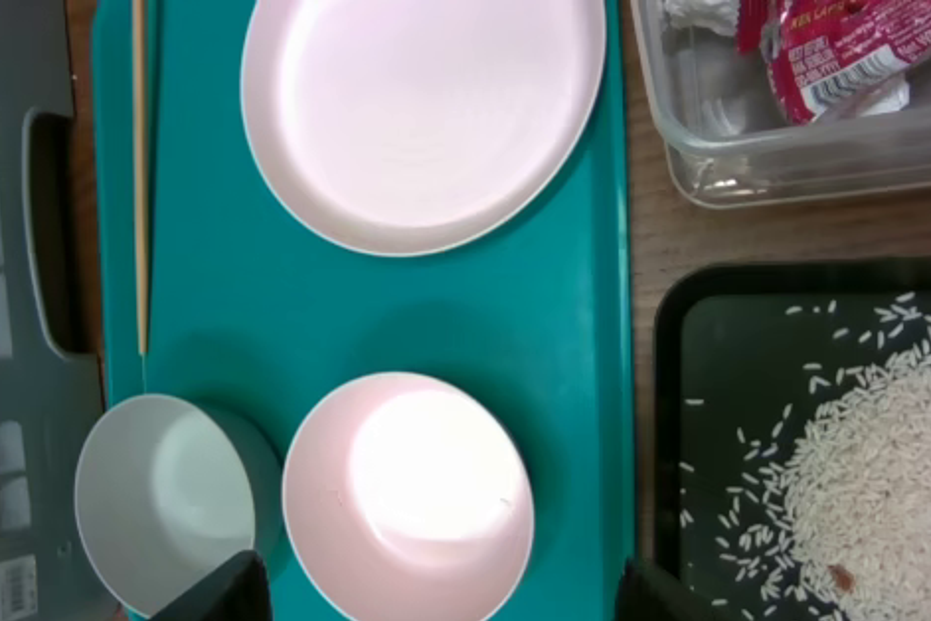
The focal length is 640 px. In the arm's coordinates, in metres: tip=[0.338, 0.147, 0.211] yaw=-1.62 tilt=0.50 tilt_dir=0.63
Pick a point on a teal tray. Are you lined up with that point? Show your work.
Teal tray: pixel (289, 315)
Going straight down, the gripper lands at: (592, 411)
Offset right in the image ≈ -0.165 m
Offset up in the image ≈ 0.044 m
Image right, in the arm's axes = (cos(yaw), sin(yaw)) = (cos(-1.62), sin(-1.62)) = (-0.049, -0.999)
Image up, in the arm's axes = (-sin(yaw), cos(yaw)) = (0.999, -0.049)
Move = offset right × image right + offset up × image up = -0.165 × (-0.049, -0.999) + 0.044 × (0.999, -0.049) = (0.052, 0.163) m
New position = tip + move = (0.338, 0.147) + (0.052, 0.163) = (0.390, 0.310) m
Length of the move = √(0.052² + 0.163²) = 0.171 m
Lined up (within 0.02 m)? 0.171 ≥ 0.02, so no
